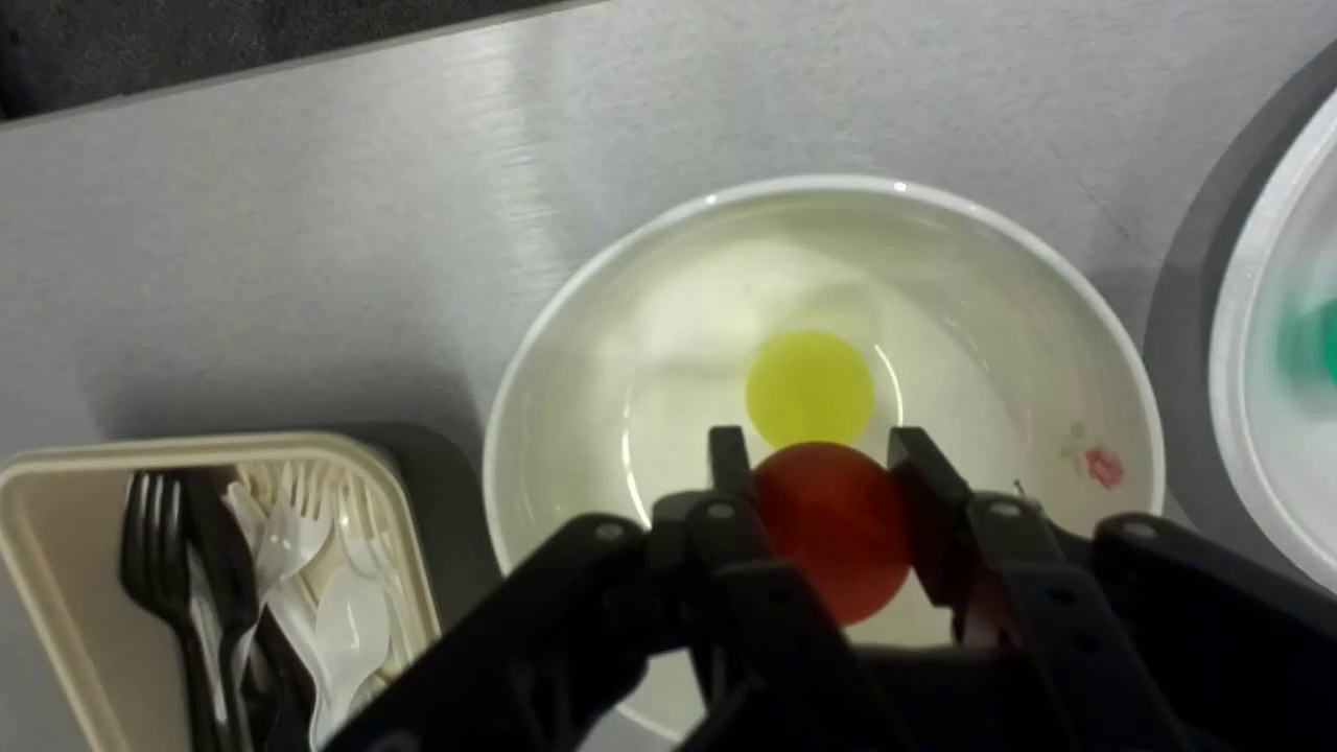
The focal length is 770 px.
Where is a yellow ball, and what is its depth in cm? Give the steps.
Position in the image: (805, 380)
Endpoints: (745, 390), (874, 385)
Size in pixels = sqrt((874 - 745)^2 + (390 - 385)^2) = 129 px
True size ≈ 4.2 cm
Distance = focal length * true size / size in pixels = 770 * 4.2 / 129 = 25.1 cm
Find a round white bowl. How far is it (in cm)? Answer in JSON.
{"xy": [558, 418], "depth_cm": 24.7}
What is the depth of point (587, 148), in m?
0.257
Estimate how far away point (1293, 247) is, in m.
0.240
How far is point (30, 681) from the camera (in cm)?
36.6
